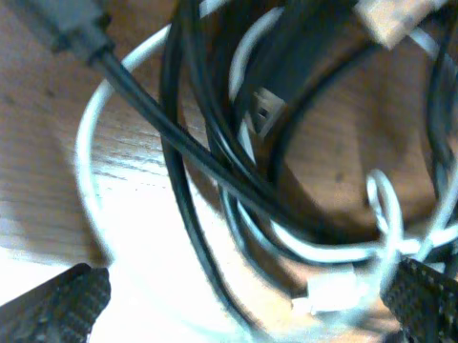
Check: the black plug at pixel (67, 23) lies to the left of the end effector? Yes.
